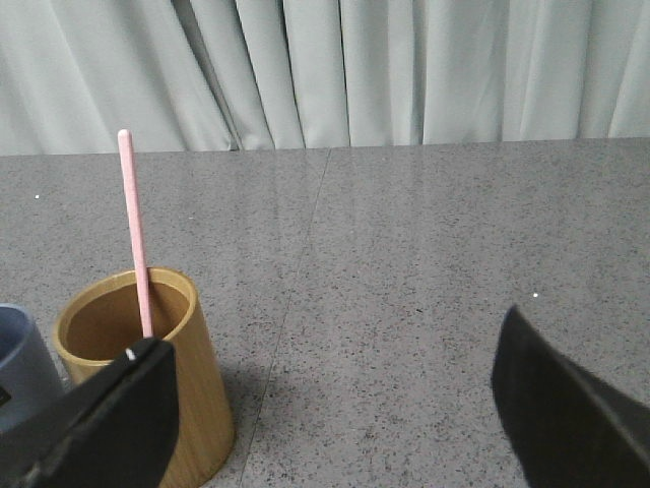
**The spot at (95, 156) or the spot at (598, 105): which one is farther away from the camera?**
spot at (95, 156)

**I'd like to know which is nearer the camera: the spot at (638, 52) or the spot at (75, 321).**
spot at (75, 321)

**Of the two, the spot at (591, 214) and the spot at (333, 54), which is closest to the camera?**
spot at (591, 214)

**Give the 3D distance separating the spot at (95, 156) and the spot at (598, 105). Use metres. Just the number.**
0.762

**How far would I have to move to get from the spot at (591, 214) to the spot at (333, 54) in a straight line in metres? Just the number.**
0.383

**quick q: the spot at (360, 21) under 1 metre from the cam? True or false?**
true

